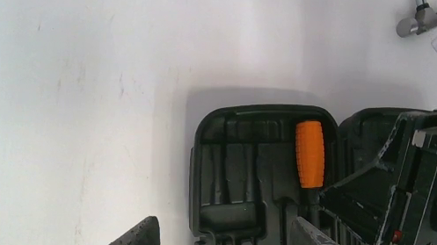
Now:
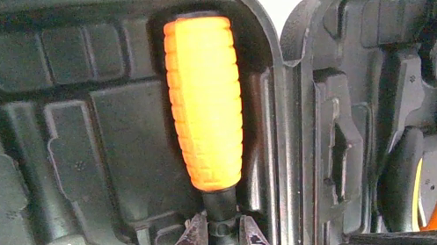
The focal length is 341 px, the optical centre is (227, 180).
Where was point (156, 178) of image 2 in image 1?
[287, 181]
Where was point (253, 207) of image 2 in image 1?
hidden
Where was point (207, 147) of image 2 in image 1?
[311, 167]
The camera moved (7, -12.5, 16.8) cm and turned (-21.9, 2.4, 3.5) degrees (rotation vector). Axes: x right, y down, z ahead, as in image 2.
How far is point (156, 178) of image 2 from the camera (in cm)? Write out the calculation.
Match in image 1: (287, 181)
Lens distortion: small
Corrected for the turn = (287, 181) rotated by (21.9, -2.4, -3.5) degrees = (272, 41)
Parallax in y = 41 - 178 = -137 px
Pixels from centre = 41 - 180 = -139 px
Depth = (focal length * move down - pixels from centre * move ahead) / parallax = (341 * (-12.5) - (-139) * 16.8) / (-137) = (-4262.5 - (-2335.2)) / (-137) = -1927.3 / (-137) = 14.1 cm
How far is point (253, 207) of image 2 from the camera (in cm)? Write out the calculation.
Match in image 1: hidden, so can't triangulate
Depth ≈ 15.3 cm
